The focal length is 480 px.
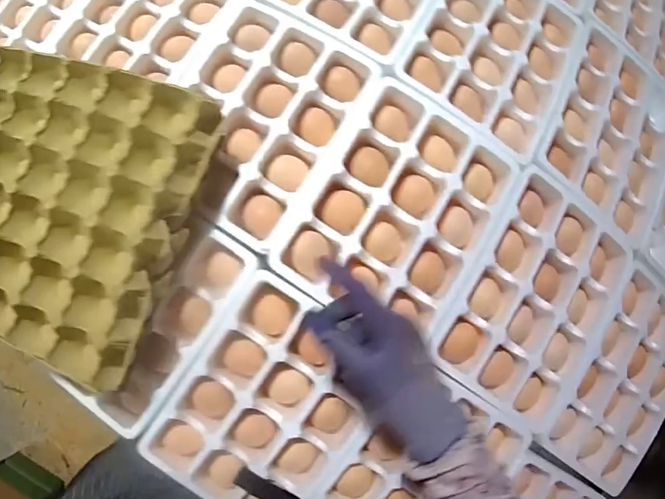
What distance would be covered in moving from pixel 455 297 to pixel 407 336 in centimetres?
15.9

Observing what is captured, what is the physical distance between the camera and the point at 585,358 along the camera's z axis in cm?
49.6

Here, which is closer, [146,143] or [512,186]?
[146,143]

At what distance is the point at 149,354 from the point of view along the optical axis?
480 mm

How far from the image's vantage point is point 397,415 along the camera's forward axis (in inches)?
13.51

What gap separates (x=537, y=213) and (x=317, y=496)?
39.4cm

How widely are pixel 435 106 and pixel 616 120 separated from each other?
11.17 inches

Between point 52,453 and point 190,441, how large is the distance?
1.146 meters

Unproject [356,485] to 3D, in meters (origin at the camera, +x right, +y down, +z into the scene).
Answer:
(0.041, 0.258, 0.483)

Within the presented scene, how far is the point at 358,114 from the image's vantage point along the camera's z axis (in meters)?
0.486

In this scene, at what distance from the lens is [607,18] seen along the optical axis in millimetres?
542

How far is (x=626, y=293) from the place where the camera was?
1.650 feet

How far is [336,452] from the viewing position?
0.458 metres

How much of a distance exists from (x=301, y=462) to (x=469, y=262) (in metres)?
0.278

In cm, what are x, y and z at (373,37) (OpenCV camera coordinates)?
(6.0, -24.4, 52.1)

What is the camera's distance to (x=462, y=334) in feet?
1.638

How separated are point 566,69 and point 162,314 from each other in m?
0.565

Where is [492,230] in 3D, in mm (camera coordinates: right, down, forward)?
(173, -19, 489)

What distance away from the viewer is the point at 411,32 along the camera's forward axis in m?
0.497
